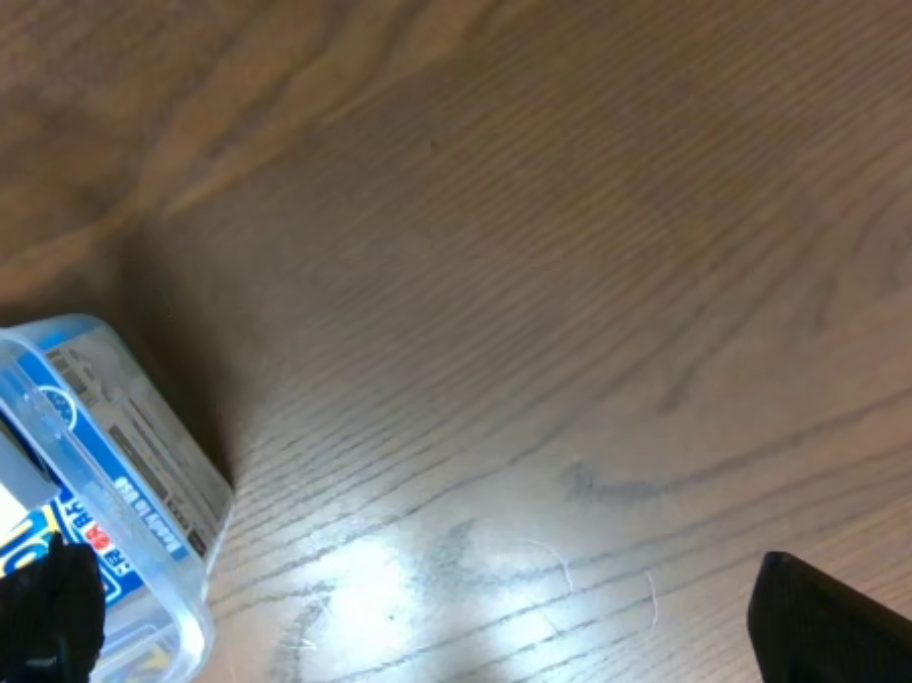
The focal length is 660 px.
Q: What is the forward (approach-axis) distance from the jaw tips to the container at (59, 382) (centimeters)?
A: 11.0 cm
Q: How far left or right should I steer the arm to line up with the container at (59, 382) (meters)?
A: left 0.115 m
